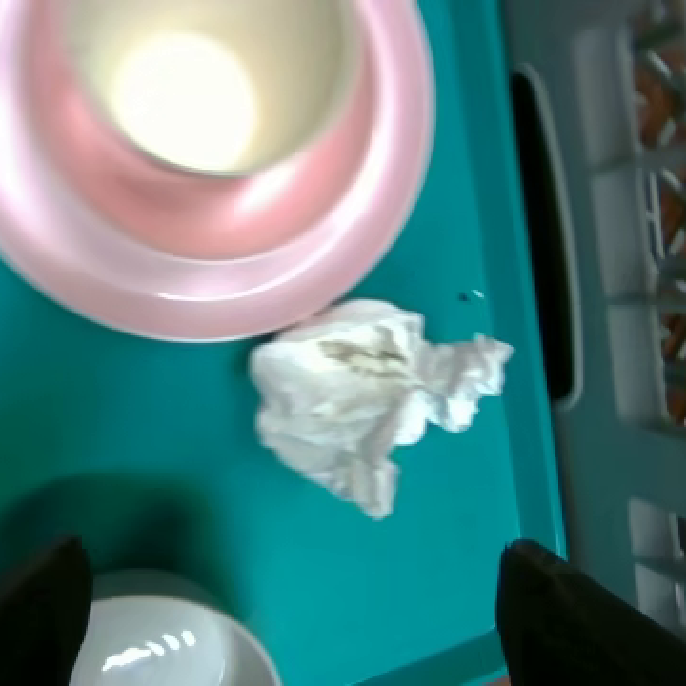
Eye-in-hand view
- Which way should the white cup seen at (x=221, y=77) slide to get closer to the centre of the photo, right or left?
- Right
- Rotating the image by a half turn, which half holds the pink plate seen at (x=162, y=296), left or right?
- Right
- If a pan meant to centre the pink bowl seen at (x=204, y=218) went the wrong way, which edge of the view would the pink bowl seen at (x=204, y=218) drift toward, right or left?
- Left
